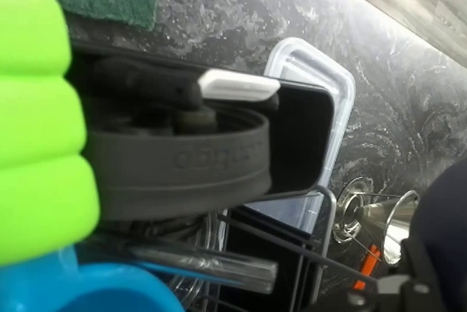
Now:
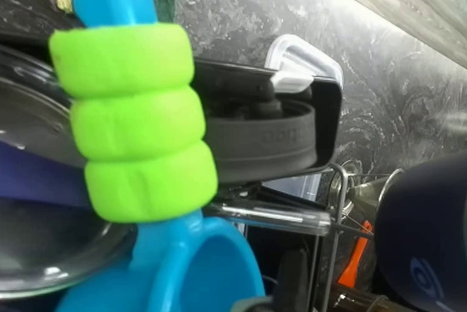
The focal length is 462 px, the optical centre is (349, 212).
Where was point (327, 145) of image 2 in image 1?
[312, 165]
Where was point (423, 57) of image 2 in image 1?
[448, 71]
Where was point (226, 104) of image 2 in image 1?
[149, 112]
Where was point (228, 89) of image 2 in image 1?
[142, 91]
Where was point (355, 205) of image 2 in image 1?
[362, 226]
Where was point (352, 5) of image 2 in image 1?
[370, 12]
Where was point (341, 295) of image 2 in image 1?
out of view
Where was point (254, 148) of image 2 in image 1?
[159, 171]
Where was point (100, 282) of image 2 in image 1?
out of view
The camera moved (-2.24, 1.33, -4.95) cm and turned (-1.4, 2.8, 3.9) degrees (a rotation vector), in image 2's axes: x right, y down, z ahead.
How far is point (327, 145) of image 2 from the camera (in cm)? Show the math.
In image 1: (312, 165)
Lens distortion: small
With the camera's turn undone = (312, 165) rotated by (1.4, -2.8, -3.9) degrees = (286, 157)
Disparity in x = 286 - 327 = -41 px
Pixels from centre = 286 - 349 = -63 px
Depth = (focal length * move right - pixels from centre * move ahead) / disparity = (462 * (-2.24) - (-63) * (-4.95)) / (-41) = (-1034.88 - 311.85) / (-41) = -1346.73 / (-41) = 32.8 cm
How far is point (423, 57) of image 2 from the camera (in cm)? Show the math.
In image 1: (448, 71)
Lens distortion: small
With the camera's turn undone = (448, 71) rotated by (1.4, -2.8, -3.9) degrees = (415, 54)
Disparity in x = 415 - 423 = -8 px, too small to triangulate
Depth by eye: about 87.7 cm
